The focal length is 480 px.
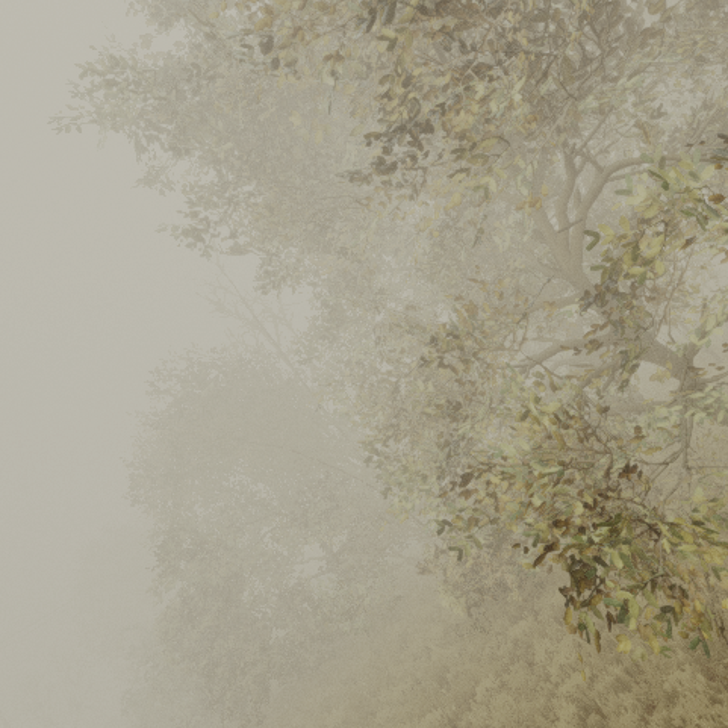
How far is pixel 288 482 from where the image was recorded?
21.8 m

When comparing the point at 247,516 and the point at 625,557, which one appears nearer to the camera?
the point at 625,557

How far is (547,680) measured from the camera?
8623mm

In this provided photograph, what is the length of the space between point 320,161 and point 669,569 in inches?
399

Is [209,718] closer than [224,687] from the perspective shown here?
No

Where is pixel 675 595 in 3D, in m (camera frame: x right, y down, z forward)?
(2.78, 2.04, 4.19)

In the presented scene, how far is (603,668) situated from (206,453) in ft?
49.3

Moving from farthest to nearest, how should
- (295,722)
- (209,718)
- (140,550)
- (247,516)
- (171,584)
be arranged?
(140,550)
(209,718)
(247,516)
(171,584)
(295,722)

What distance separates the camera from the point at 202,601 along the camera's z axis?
17.8 metres

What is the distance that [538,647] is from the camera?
8.67m

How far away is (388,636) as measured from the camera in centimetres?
1574

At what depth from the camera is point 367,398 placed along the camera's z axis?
10087mm

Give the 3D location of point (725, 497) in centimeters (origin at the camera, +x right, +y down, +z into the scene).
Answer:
(363, 133, 463)

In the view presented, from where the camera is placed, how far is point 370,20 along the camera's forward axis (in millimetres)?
3574

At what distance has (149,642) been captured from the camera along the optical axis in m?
29.2

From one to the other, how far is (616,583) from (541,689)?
550 cm

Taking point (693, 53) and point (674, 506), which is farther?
point (674, 506)

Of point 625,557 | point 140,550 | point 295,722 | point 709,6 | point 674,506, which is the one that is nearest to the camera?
point 625,557

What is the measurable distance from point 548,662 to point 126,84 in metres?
11.1

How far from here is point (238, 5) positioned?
15.1 ft
